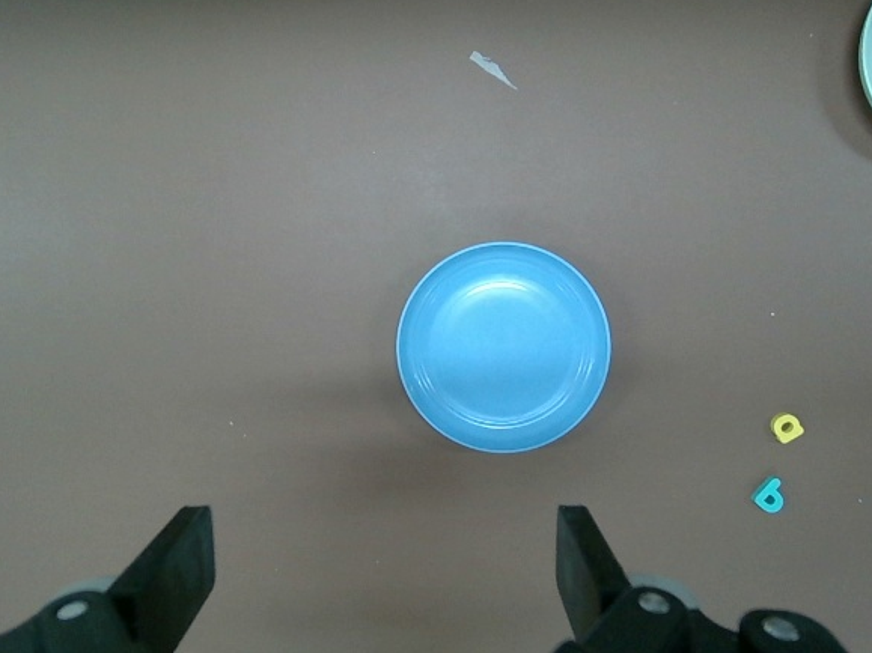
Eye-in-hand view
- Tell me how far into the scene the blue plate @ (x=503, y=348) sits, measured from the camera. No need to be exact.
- about 56 cm
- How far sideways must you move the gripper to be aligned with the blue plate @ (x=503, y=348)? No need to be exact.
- 9 cm to the right
